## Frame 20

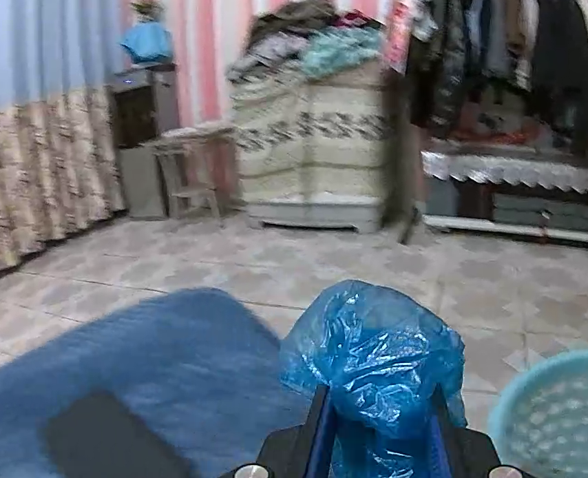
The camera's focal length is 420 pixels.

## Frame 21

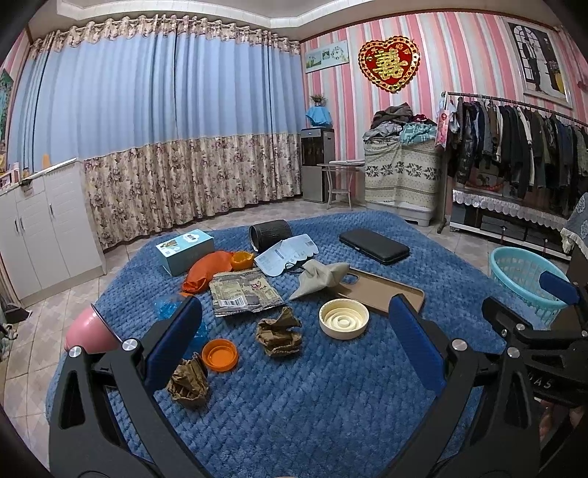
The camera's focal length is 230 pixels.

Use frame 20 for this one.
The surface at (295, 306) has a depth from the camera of 1.5 m.
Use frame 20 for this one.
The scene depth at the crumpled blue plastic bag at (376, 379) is 0.1 m.
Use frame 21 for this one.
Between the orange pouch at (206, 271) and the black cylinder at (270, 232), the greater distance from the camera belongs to the black cylinder.
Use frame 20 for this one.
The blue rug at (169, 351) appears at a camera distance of 0.4 m.
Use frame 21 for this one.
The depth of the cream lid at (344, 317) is 0.3 m.
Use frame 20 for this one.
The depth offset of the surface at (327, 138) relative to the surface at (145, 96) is -0.6 m.
